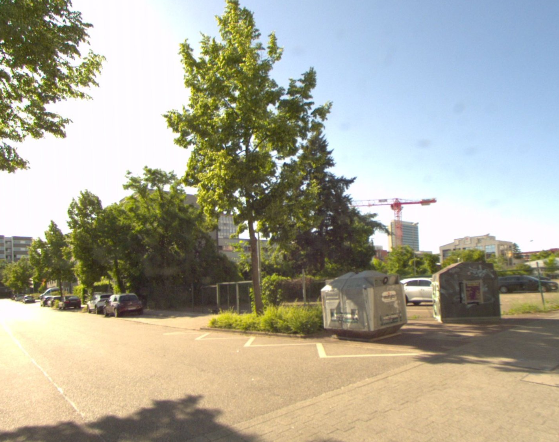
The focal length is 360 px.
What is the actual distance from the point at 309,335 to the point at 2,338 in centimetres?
1320

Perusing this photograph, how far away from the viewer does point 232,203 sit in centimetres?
1103

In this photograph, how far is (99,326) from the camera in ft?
57.1

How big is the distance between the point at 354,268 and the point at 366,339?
3653 cm

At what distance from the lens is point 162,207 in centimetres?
2993

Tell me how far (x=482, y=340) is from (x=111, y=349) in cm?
970

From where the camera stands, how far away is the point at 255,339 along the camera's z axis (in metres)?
10.4

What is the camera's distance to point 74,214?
29974mm

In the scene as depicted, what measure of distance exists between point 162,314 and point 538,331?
19.2 m

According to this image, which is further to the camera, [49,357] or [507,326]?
[507,326]

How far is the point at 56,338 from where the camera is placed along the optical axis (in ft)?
43.9

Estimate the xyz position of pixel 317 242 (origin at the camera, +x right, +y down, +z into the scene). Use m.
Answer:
(4.51, 2.74, 44.07)

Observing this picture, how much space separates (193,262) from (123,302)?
33.4 ft

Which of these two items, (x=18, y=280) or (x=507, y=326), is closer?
(x=507, y=326)

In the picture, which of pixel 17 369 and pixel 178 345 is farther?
pixel 178 345

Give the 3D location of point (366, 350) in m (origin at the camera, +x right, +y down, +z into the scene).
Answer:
(1.91, 2.85, 7.57)

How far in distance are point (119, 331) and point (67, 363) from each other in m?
6.86

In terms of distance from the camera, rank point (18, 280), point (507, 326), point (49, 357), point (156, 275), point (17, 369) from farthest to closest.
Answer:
point (18, 280) > point (156, 275) > point (507, 326) > point (49, 357) > point (17, 369)

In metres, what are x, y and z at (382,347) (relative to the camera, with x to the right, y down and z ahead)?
(2.31, 2.85, 7.77)

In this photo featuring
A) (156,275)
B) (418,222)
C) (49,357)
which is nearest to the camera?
(49,357)

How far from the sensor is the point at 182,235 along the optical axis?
29.1m

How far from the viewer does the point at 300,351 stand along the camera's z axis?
799cm

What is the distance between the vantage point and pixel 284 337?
9.87 m
